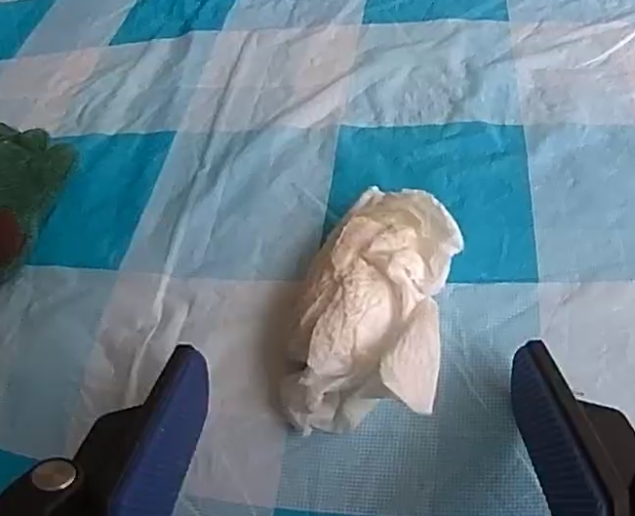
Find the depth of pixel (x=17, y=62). Pixel (x=17, y=62) appears at a camera distance of 24.1cm.
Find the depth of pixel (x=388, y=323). Pixel (x=388, y=323) appears at a camera distance of 11.8cm.
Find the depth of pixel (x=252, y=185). Pixel (x=252, y=185) appears at a camera distance of 17.0cm.
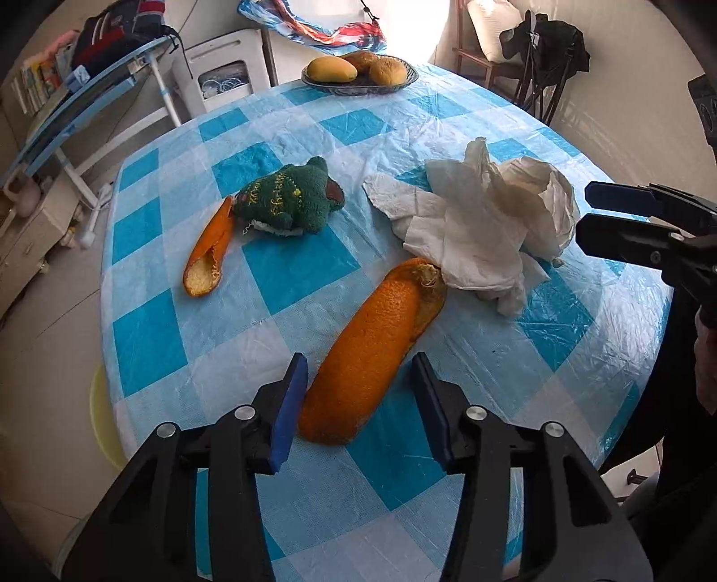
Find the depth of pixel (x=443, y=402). Pixel (x=443, y=402) appears at a camera distance of 8.2cm.
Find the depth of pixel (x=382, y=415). Pixel (x=382, y=415) appears at a camera distance of 11.5cm.
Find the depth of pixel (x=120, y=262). Pixel (x=120, y=262) appears at a camera distance of 15.9cm.
